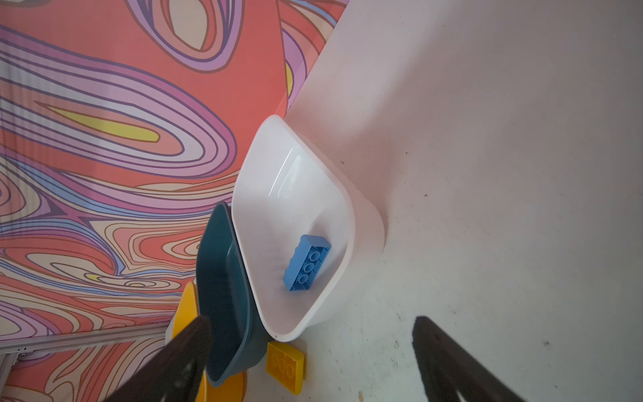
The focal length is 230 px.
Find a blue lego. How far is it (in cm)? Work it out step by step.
Pixel: (311, 252)
Edge pixels: (293, 290), (318, 236)
Size in pixels = √((318 - 293)² + (290 - 236)²) = 60 px
True size ≈ 6.8 cm
Depth = focal length × true size / size in pixels = 230 × 6.8 / 60 = 26.1 cm
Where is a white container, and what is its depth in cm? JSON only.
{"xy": [295, 197], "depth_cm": 33.7}
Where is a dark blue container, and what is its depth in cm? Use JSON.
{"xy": [224, 292], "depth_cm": 43.1}
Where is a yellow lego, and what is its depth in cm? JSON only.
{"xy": [286, 360], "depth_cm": 26.4}
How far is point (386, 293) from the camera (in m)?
0.207
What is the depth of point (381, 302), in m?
0.209
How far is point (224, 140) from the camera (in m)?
0.451
